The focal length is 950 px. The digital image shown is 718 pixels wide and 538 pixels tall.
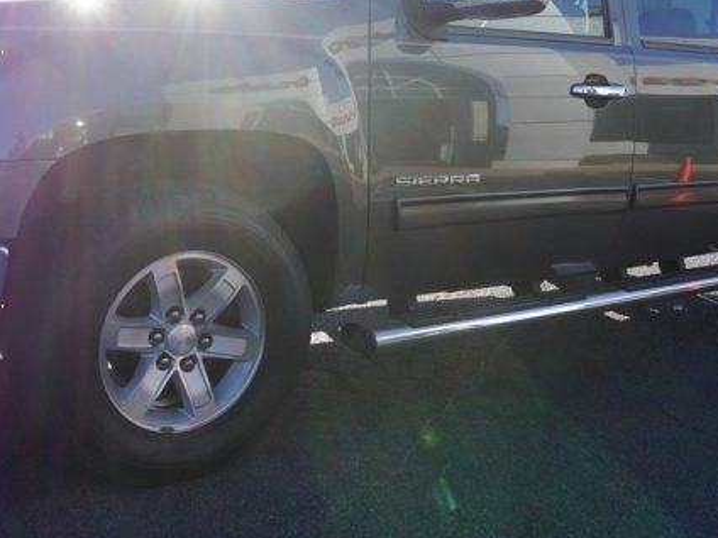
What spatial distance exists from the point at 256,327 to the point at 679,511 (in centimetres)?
141

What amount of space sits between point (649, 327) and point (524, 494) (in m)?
2.52

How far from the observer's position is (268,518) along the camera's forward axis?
2.73 m

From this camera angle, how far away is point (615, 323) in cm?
529

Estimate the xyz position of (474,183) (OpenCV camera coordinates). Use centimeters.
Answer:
(41, -31, 337)

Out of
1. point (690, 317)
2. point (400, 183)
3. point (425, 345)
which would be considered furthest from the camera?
point (690, 317)

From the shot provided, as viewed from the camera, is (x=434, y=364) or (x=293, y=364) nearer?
(x=293, y=364)

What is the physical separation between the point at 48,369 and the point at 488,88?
1.77m

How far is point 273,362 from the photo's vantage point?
2.98 m

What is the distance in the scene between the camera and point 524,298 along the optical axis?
3.81 m

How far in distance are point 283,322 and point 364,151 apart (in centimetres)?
61

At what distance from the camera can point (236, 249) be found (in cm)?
282

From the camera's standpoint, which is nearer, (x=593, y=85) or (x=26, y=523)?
(x=26, y=523)

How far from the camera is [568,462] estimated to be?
10.8 ft

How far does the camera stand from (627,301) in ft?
13.4

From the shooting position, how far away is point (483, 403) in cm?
383

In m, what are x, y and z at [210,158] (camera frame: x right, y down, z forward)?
(-0.45, -0.34, 2.83)

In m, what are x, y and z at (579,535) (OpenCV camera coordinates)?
(0.63, 0.76, 2.77)

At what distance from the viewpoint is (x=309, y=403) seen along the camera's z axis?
3676 mm

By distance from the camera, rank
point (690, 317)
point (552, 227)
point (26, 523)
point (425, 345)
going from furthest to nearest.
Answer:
1. point (690, 317)
2. point (425, 345)
3. point (552, 227)
4. point (26, 523)

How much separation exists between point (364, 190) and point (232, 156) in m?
0.46

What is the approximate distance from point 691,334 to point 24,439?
371cm

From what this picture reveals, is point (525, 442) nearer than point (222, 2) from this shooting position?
No
